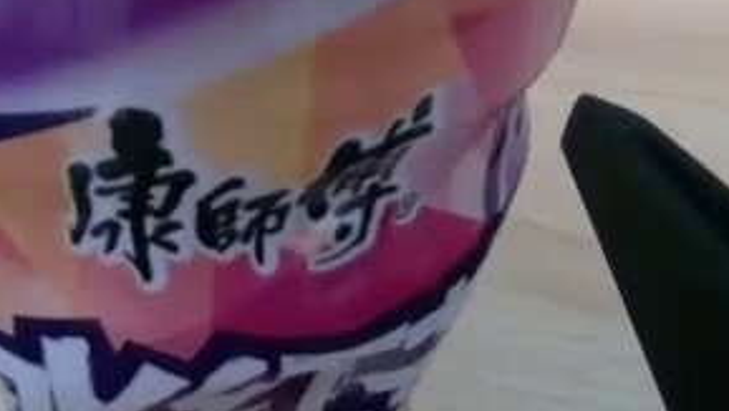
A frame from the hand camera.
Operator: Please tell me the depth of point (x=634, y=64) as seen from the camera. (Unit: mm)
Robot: 341
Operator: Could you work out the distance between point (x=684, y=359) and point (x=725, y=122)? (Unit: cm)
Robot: 23.7
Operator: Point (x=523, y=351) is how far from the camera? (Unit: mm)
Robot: 230
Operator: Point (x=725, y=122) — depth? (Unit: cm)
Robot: 31.8
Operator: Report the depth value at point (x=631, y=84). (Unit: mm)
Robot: 331
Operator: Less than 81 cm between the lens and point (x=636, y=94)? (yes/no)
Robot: yes
